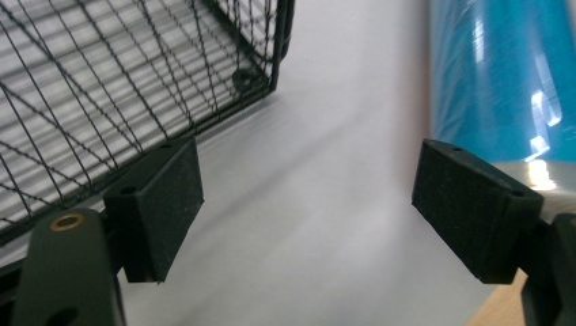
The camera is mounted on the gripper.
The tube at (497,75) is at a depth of 11.6 cm.
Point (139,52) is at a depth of 15.5 cm.
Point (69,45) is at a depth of 15.1 cm.
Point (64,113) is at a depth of 14.0 cm.
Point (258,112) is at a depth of 15.5 cm.
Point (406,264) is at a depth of 13.5 cm.
